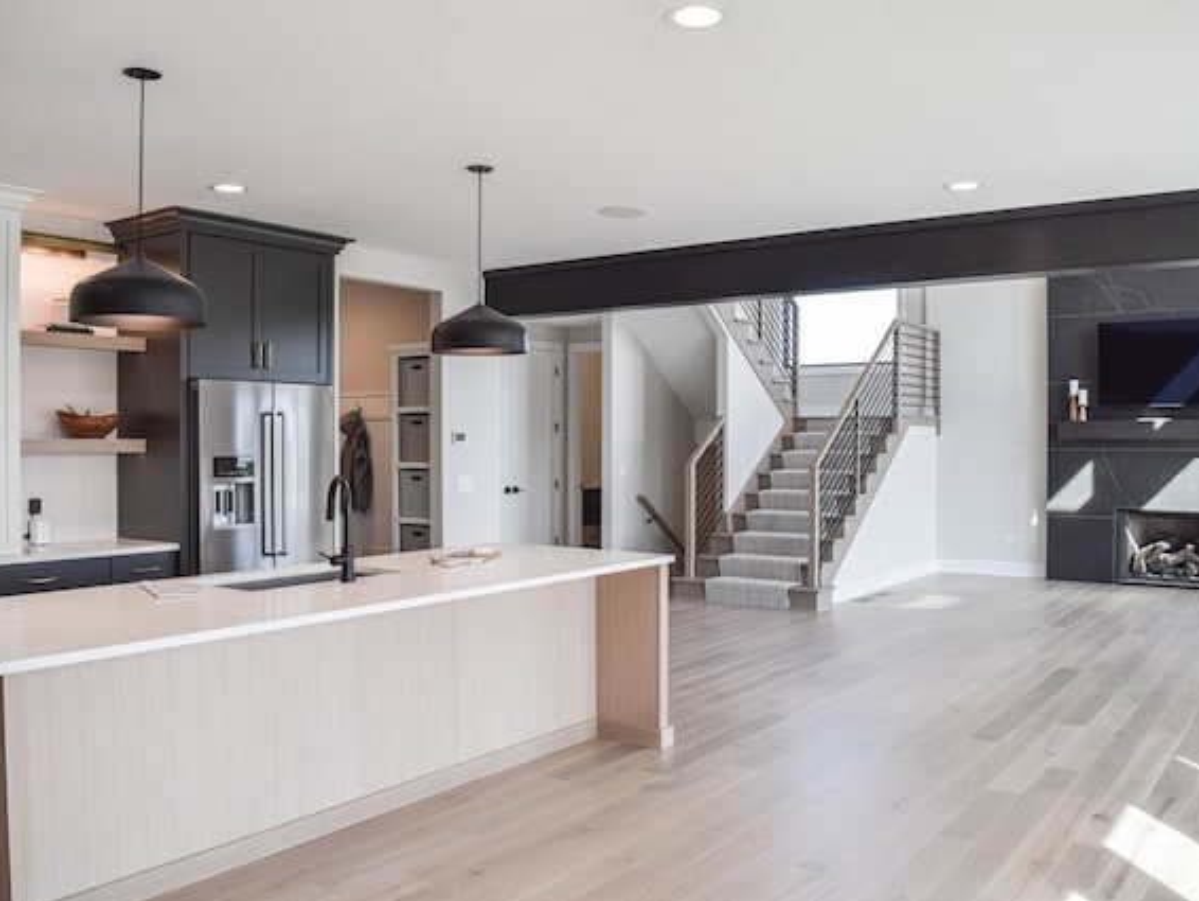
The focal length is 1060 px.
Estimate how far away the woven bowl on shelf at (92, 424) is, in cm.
593.8
